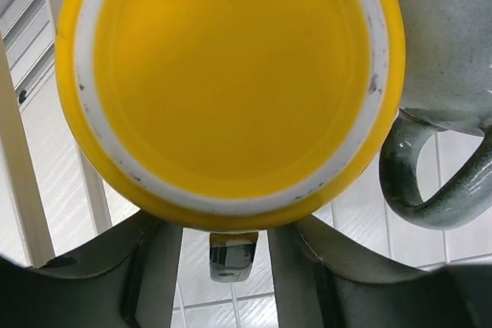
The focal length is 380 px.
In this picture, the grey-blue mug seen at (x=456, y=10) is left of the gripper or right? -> right
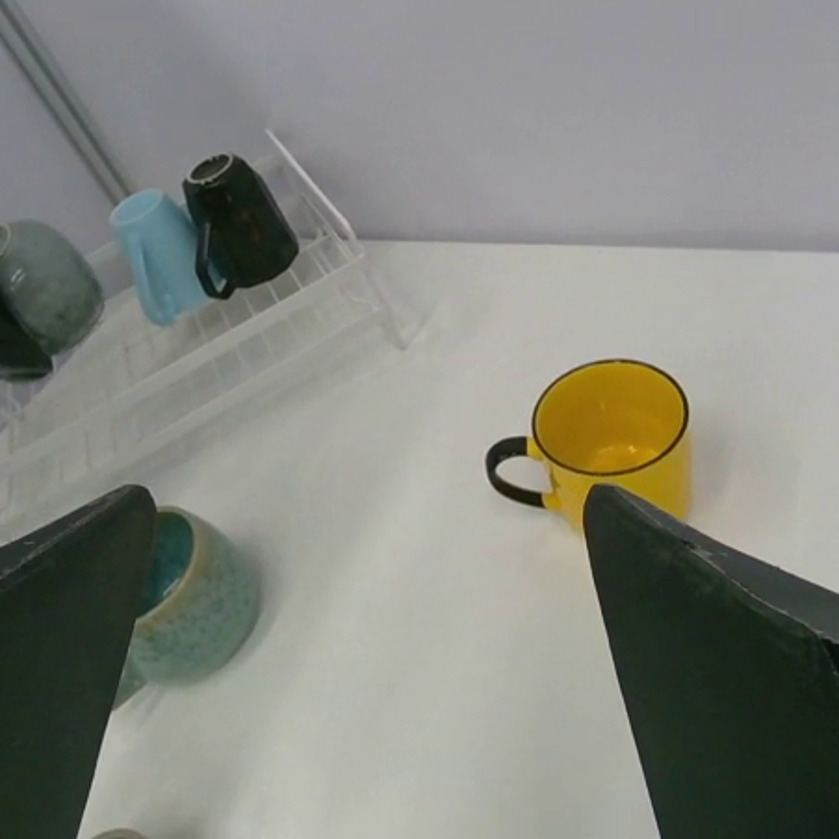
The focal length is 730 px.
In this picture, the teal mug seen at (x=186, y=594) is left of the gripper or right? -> left
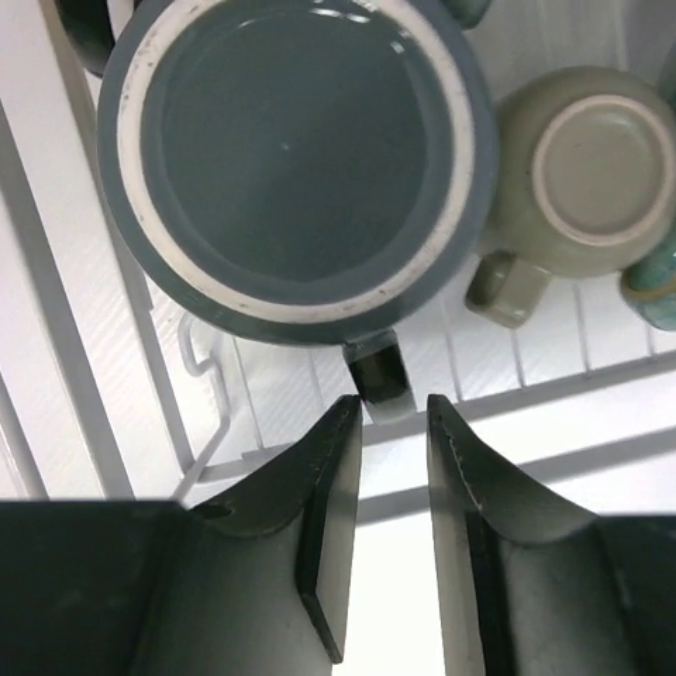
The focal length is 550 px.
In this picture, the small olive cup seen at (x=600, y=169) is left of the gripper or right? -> right
